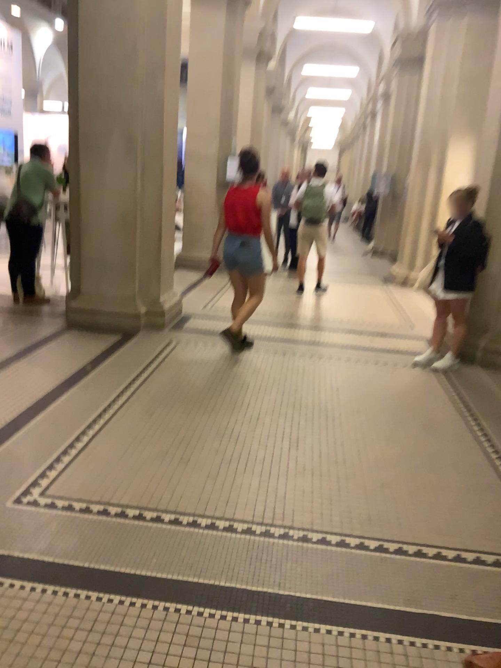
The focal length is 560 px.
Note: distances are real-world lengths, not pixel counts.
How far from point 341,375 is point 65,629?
3.06 meters

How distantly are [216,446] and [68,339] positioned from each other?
2.23 meters

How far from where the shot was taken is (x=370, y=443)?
3299mm

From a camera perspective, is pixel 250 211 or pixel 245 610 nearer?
pixel 245 610

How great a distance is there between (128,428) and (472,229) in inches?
121

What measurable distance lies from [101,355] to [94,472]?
73.0 inches

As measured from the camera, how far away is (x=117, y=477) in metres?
2.73

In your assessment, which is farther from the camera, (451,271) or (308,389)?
(451,271)

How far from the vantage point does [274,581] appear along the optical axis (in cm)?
213

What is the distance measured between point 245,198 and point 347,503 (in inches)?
106

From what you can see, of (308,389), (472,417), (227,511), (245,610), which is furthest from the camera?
(308,389)

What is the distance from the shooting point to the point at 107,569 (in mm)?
2107

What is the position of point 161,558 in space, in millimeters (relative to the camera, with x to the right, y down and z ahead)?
(-342, 904, 2178)

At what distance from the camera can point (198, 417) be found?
3.52 metres

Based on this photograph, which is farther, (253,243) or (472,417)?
(253,243)

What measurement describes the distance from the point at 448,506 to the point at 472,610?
698mm

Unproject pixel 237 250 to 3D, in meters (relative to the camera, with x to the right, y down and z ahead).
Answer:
(-0.10, -0.63, 4.59)

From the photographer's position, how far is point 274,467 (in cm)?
296

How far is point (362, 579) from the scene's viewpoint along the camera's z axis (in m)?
2.17

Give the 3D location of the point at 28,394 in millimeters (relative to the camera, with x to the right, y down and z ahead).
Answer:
(-1451, 443, 3668)

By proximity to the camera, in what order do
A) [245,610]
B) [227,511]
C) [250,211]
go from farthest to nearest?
[250,211] → [227,511] → [245,610]

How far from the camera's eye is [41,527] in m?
2.31

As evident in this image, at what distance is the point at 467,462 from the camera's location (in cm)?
316
